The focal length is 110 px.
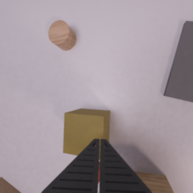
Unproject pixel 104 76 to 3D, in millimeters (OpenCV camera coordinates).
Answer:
(12, -29, 154)

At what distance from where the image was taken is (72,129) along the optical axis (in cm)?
11.9

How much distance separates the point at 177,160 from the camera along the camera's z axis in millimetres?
130

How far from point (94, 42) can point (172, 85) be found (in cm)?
11.8

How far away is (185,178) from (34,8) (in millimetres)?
329

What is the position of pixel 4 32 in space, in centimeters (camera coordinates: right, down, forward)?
(-16.7, -11.7, 20.4)

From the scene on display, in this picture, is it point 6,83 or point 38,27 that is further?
point 6,83

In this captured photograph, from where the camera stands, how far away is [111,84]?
15.2 centimetres

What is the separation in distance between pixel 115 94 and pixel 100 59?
55 mm

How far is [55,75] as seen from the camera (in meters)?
0.176

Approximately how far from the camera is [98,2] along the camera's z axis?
15.6 centimetres

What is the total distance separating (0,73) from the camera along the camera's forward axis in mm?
208

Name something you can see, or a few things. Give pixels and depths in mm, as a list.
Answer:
- cylinder (62, 35): 148 mm
- block (85, 129): 115 mm

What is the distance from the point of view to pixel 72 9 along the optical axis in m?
0.167

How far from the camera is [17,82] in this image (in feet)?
0.646

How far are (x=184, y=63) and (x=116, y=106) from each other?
0.095 meters
